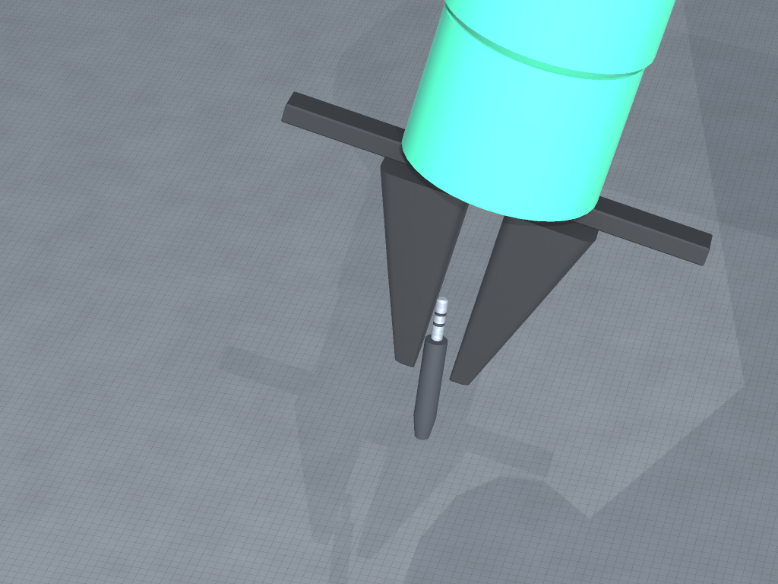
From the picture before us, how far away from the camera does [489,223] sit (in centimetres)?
310.8

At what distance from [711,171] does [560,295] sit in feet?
1.04

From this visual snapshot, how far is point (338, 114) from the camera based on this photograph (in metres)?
0.78

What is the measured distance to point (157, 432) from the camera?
2.79 meters

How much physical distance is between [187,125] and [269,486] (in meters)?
0.72

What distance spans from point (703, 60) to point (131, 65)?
28.69 inches

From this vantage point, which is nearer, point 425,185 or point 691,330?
point 425,185

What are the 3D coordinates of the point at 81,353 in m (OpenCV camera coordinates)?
(-0.334, 0.067, 2.911)

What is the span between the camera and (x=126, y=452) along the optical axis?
2767mm

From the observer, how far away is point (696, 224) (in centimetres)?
309.7

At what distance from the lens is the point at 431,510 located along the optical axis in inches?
105.55

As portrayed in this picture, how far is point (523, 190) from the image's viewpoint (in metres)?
0.75

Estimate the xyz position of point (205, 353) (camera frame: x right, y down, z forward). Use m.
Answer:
(-0.199, 0.066, 2.908)

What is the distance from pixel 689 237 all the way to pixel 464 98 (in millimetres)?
82

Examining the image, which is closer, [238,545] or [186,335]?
[238,545]

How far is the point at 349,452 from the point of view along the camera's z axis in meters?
2.76

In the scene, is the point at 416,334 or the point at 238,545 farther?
the point at 238,545
